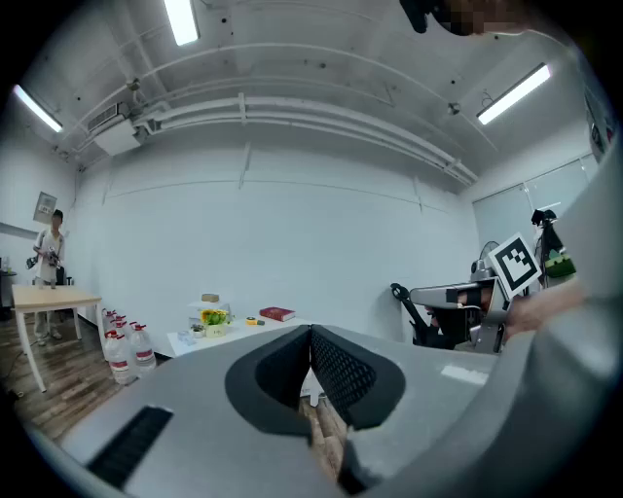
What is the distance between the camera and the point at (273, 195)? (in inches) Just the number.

62.4

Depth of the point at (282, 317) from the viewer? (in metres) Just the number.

1.139

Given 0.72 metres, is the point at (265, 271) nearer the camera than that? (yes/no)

no

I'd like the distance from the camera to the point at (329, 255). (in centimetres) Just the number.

161.0

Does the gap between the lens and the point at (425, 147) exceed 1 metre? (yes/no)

yes

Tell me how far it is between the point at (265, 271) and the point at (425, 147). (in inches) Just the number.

104.5

